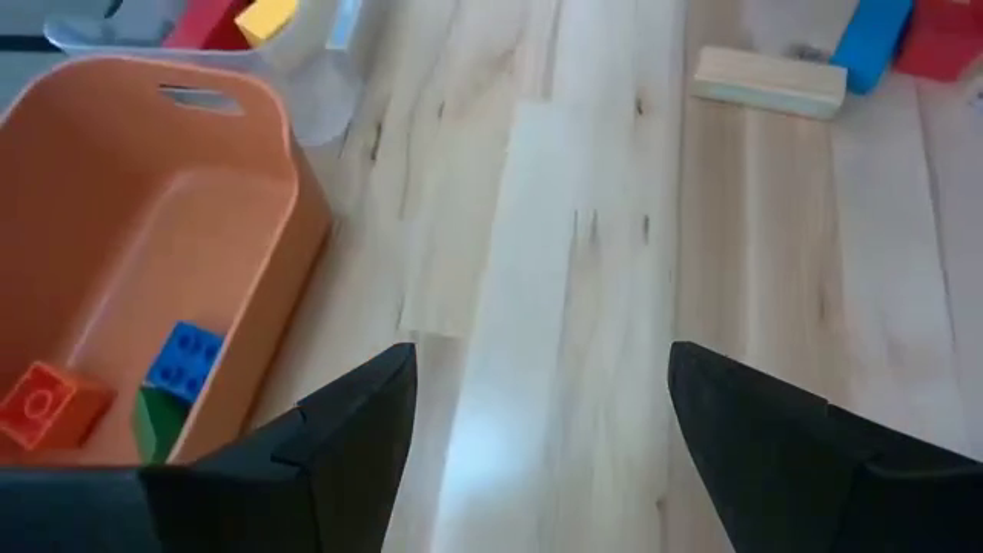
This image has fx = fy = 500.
Prompt: In the camera's view, which way, right or left, should the orange block at pixel [56, 401] be pushed to move it toward the gripper?
Response: right

Prompt: Would the orange block at pixel [56, 401] be left of centre in a horizontally flipped copy of this image?
Response: no

